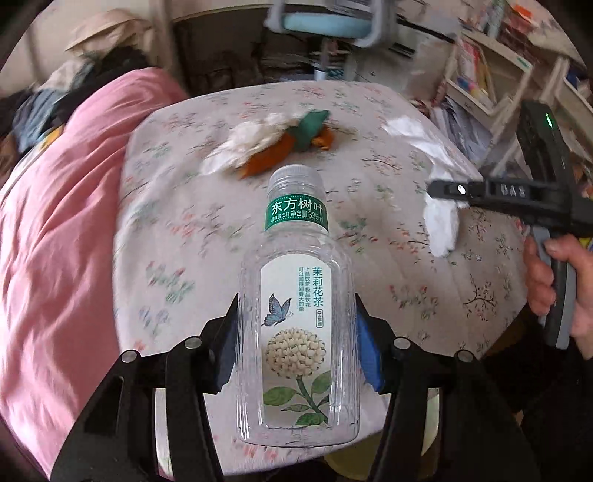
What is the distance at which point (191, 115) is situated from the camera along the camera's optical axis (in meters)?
0.286

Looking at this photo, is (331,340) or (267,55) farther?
(267,55)

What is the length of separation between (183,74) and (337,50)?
0.912 metres

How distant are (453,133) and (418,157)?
68.3cm

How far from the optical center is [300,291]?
93 mm

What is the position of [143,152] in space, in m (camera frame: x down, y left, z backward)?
(-0.122, 0.206, -0.245)

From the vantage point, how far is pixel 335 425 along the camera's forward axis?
7.0 cm

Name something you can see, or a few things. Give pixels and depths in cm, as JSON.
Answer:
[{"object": "floral bed sheet", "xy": [408, 289], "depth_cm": 17.8}, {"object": "empty jasmine tea bottle", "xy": [298, 315], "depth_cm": 9.1}]

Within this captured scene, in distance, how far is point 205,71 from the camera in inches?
36.05

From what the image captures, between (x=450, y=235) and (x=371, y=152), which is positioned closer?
(x=450, y=235)

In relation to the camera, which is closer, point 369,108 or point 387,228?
point 387,228

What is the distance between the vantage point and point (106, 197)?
7.62 inches

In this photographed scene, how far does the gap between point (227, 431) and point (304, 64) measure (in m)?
1.482

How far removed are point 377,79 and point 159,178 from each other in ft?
3.418

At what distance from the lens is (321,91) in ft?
1.127

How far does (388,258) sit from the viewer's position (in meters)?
0.193

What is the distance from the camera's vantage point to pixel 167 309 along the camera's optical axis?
0.158 m

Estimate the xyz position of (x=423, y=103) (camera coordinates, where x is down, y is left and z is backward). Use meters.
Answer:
(-0.578, -0.540, -0.716)
